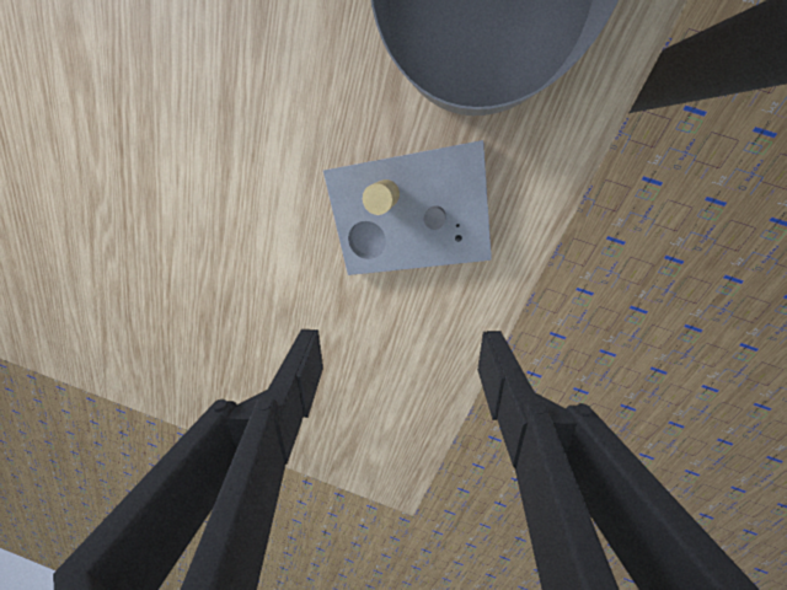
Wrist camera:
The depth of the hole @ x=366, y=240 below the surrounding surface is 1.6 cm.
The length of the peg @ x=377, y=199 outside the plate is 4.7 cm.
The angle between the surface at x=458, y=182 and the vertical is 90°.
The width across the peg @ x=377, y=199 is 3.2 cm.
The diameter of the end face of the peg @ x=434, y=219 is 2.4 cm.
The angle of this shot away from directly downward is 26°.
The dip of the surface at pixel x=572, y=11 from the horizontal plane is 0°.
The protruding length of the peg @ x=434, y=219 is 1.7 cm.
